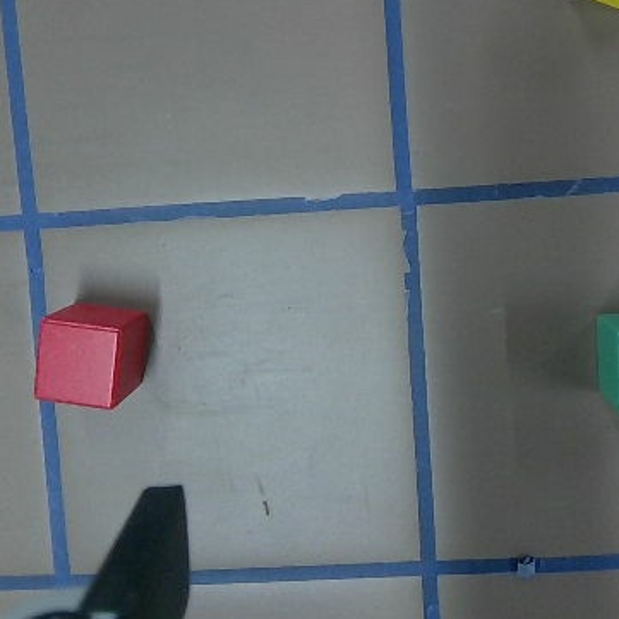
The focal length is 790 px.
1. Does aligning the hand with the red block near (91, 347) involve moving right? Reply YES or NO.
NO
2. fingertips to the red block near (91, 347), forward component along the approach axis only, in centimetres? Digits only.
29.5
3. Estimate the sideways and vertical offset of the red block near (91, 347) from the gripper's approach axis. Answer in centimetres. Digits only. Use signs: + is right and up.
(-17.1, -5.3)
